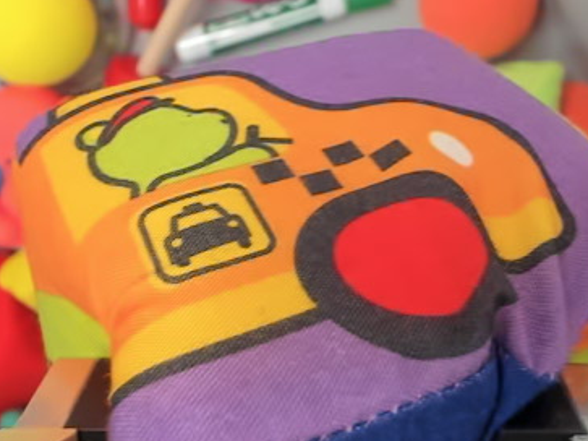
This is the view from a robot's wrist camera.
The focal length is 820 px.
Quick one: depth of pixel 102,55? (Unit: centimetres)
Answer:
45.3 centimetres.
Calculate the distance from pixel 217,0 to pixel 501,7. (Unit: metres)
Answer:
0.155 metres.
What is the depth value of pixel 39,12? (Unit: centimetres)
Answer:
40.2 centimetres.
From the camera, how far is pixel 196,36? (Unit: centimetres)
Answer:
44.4 centimetres.
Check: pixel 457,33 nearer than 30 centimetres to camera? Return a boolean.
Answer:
False
